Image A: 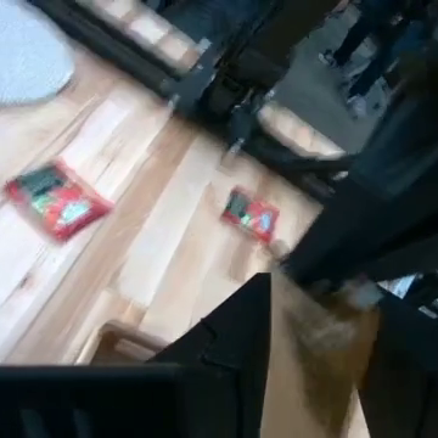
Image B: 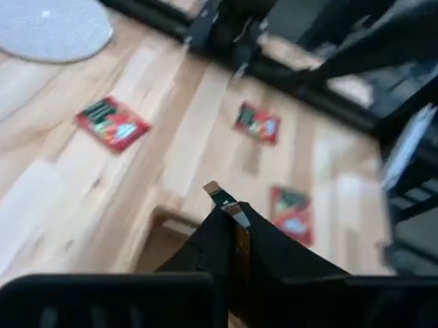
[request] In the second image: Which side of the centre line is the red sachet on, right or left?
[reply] Left
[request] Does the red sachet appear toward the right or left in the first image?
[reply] Left
